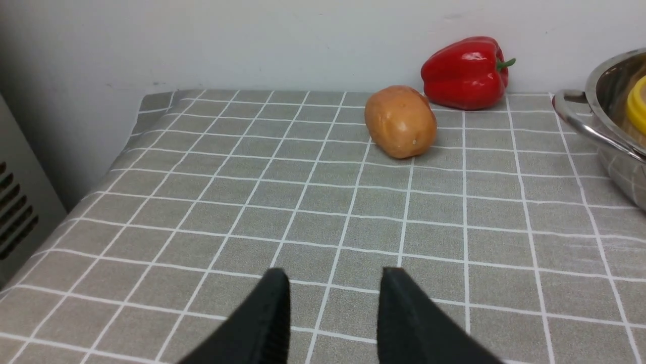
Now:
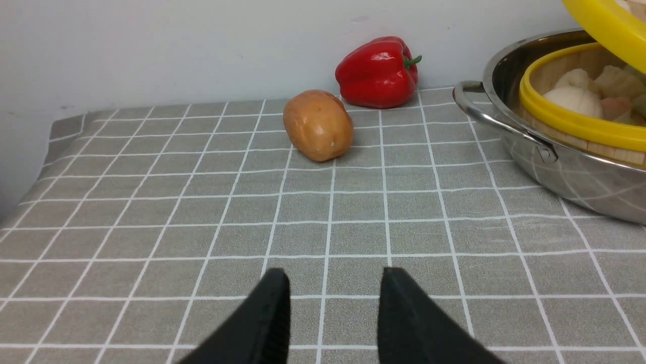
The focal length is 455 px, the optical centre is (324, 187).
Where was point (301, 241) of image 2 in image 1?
[375, 236]
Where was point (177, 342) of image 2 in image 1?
hidden
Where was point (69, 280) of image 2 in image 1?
[154, 246]
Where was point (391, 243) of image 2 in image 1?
[469, 250]
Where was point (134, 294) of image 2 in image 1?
[213, 267]
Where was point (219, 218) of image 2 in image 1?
[295, 203]
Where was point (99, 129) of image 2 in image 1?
[187, 107]
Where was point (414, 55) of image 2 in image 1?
[506, 58]
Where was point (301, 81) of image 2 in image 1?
[384, 75]
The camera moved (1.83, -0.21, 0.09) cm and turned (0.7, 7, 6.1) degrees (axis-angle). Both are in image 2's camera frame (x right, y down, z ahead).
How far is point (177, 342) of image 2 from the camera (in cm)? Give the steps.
In image 1: hidden, so can't triangulate
Estimated depth ≈ 29.4 cm
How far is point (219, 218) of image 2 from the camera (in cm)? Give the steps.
In image 1: (295, 203)
Lens distortion: small
With the camera's turn undone = (295, 203) rotated by (-0.7, -7, -6.1) degrees = (241, 215)
Parallax in x = 241 - 219 = 22 px
Pixels from centre = 241 - 324 = -83 px
Depth = (focal length × move right - pixels from centre × move ahead) / parallax = (455 × 1.83 - (-83) × 0.09) / 22 = (832.65 - (-7.47)) / 22 = 840.12 / 22 = 38.2 cm
